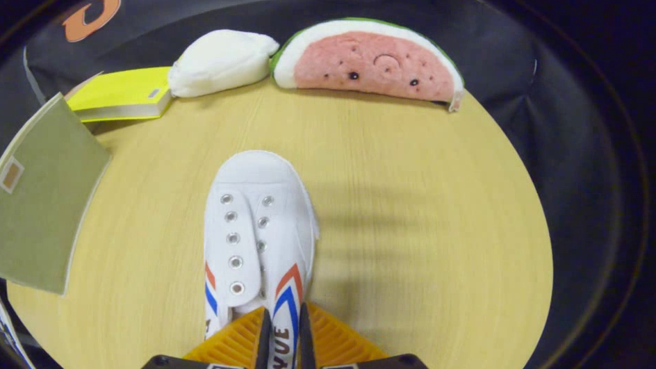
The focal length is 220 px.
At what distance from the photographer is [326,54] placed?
250mm

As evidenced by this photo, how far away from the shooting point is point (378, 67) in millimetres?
260

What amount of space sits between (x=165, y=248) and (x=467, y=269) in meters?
0.30

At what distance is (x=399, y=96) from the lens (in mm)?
313

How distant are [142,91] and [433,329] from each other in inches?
22.57

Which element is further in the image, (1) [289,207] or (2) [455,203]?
(2) [455,203]

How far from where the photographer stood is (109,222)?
0.560ft

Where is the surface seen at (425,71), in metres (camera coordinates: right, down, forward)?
(0.146, -0.188, 0.254)

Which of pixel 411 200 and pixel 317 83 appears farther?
pixel 317 83

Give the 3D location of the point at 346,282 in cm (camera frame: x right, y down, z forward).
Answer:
(1.7, 8.9, 16.4)

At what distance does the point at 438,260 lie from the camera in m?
0.18

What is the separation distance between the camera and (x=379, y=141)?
26.6 cm

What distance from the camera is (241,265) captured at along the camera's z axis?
12.4 centimetres

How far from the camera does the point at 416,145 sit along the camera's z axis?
26.9cm

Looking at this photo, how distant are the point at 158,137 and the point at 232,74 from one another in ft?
0.53

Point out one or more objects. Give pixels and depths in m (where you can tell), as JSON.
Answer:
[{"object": "watermelon plush", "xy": [372, 62], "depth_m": 0.255}, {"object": "white sneaker", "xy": [258, 238], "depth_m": 0.141}, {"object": "green book", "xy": [39, 203]}]

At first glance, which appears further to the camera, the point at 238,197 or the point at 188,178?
the point at 188,178

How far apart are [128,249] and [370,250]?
0.25 meters
